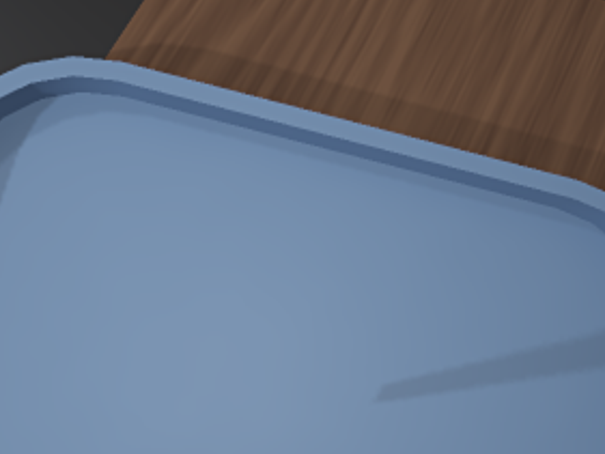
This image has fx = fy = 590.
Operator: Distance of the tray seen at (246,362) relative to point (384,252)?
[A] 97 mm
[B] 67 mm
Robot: B
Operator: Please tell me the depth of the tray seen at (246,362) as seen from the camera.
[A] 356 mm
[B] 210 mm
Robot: B
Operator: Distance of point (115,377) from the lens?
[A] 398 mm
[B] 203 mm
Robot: B
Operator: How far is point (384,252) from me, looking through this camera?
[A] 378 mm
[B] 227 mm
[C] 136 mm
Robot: B
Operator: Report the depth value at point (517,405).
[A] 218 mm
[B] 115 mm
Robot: A
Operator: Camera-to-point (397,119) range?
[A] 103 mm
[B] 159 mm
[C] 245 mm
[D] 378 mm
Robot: C
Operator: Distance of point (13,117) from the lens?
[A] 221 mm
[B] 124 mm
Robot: A
